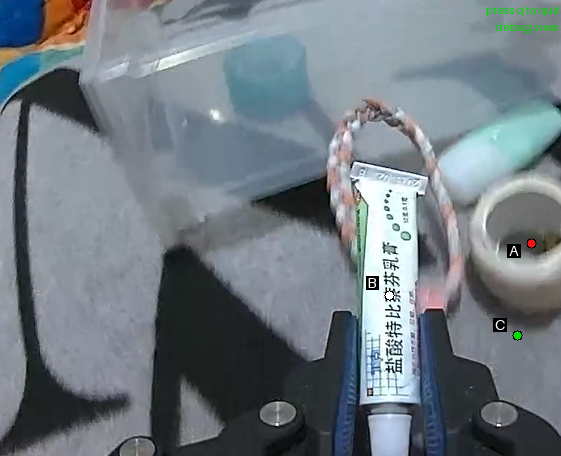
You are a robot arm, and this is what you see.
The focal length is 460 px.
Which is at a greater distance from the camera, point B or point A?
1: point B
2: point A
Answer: 2: point A
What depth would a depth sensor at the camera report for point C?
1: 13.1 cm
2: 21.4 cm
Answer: 1: 13.1 cm
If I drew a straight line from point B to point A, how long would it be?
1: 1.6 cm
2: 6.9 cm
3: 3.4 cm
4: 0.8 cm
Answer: 2: 6.9 cm
